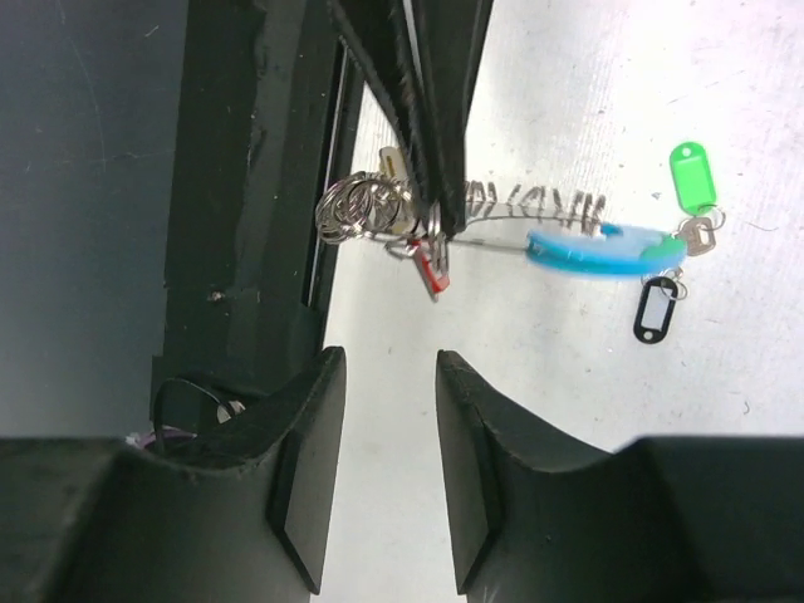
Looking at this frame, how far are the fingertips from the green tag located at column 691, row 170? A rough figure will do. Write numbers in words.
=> Two hundred eighty-nine millimetres.
